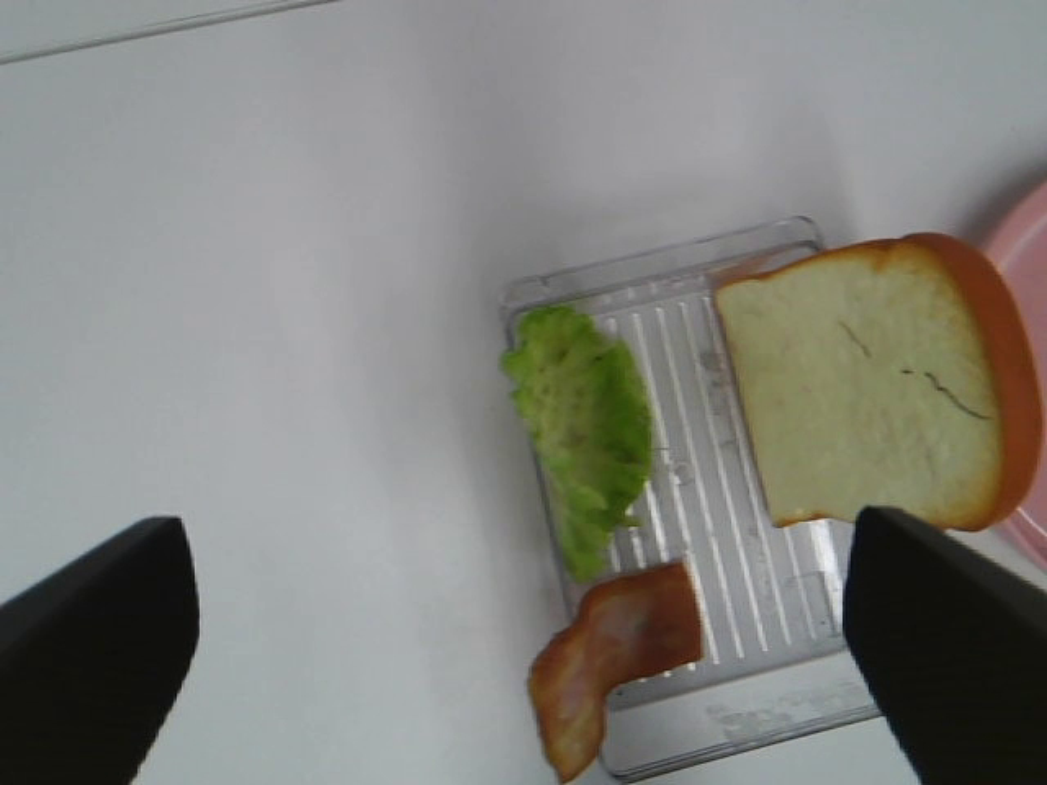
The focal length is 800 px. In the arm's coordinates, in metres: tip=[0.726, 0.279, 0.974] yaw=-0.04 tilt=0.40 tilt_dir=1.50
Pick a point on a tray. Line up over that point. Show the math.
Tray: at (776, 677)
Where the gripper would land: (501, 444)
Gap right in the image ~ 0.123 m
Gap up in the image ~ -0.101 m
Image right, in the arm's axes = (cos(yaw), sin(yaw)) = (cos(-0.04), sin(-0.04)) = (0.999, -0.040)
Image up, in the arm's axes = (-sin(yaw), cos(yaw)) = (0.040, 0.999)
Move = gap right * image right + gap up * image up = 0.123 * (0.999, -0.040) + (-0.101) * (0.040, 0.999) = (0.119, -0.106) m
Target = tip + move = (0.726, 0.279) + (0.119, -0.106) = (0.845, 0.173) m
Distance to move = sqrt(0.119**2 + (-0.106)**2) = 0.159 m
Lined up already (within 0.02 m)? 0.159 >= 0.02, so no
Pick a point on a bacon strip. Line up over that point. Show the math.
Bacon strip: at (633, 630)
Where the gripper would land: (501, 444)
Gap right in the image ~ 0.058 m
Gap up in the image ~ -0.080 m
Image right, in the arm's axes = (cos(yaw), sin(yaw)) = (cos(-0.04), sin(-0.04)) = (0.999, -0.040)
Image up, in the arm's axes = (-sin(yaw), cos(yaw)) = (0.040, 0.999)
Move = gap right * image right + gap up * image up = 0.058 * (0.999, -0.040) + (-0.080) * (0.040, 0.999) = (0.055, -0.082) m
Target = tip + move = (0.726, 0.279) + (0.055, -0.082) = (0.781, 0.197) m
Distance to move = sqrt(0.055**2 + (-0.082)**2) = 0.099 m
Lined up already (within 0.02 m)? 0.099 >= 0.02, so no
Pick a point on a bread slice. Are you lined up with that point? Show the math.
Bread slice: at (880, 355)
Where the gripper would land: (501, 444)
Gap right in the image ~ 0.126 m
Gap up in the image ~ 0.039 m
Image right, in the arm's axes = (cos(yaw), sin(yaw)) = (cos(-0.04), sin(-0.04)) = (0.999, -0.040)
Image up, in the arm's axes = (-sin(yaw), cos(yaw)) = (0.040, 0.999)
Move = gap right * image right + gap up * image up = 0.126 * (0.999, -0.040) + 0.039 * (0.040, 0.999) = (0.127, 0.034) m
Target = tip + move = (0.726, 0.279) + (0.127, 0.034) = (0.853, 0.313) m
Distance to move = sqrt(0.127**2 + 0.034**2) = 0.131 m
Lined up (within 0.02 m)? 0.131 >= 0.02, so no
